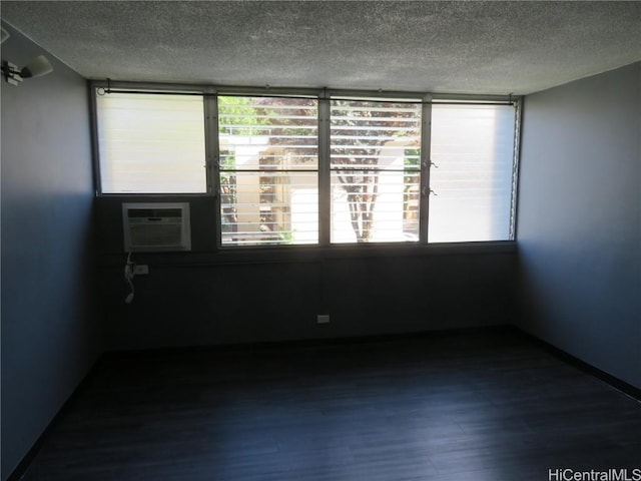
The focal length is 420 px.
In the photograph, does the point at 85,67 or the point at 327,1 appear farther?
the point at 85,67

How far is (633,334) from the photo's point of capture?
2953 millimetres

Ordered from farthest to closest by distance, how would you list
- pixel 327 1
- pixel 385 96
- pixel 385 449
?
pixel 385 96 → pixel 385 449 → pixel 327 1

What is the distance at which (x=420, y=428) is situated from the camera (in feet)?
8.61

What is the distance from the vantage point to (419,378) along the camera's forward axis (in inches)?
130

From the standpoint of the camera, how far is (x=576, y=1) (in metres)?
1.93

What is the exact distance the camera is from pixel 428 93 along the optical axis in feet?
12.8

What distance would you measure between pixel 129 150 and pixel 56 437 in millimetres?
2191

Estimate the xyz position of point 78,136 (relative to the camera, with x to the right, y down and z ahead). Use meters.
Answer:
(-1.82, -0.78, 3.13)

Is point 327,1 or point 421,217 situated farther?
point 421,217

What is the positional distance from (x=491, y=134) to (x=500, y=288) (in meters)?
1.54

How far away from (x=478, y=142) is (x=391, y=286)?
1.64 metres

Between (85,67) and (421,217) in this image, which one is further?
(421,217)

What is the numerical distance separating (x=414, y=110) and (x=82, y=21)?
2.75 meters

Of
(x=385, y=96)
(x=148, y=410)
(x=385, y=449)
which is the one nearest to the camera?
(x=385, y=449)

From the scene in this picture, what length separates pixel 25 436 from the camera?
226cm

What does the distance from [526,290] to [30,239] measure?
4081 millimetres

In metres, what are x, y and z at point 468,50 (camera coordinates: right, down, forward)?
(0.93, -1.20, 2.64)

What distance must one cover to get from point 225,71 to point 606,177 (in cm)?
296

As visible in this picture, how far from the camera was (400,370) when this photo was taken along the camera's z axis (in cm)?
345

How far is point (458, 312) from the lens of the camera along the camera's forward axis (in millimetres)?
4203

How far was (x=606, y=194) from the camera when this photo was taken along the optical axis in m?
3.13

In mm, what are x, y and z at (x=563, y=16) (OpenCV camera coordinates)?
(1223, -1128, 2102)
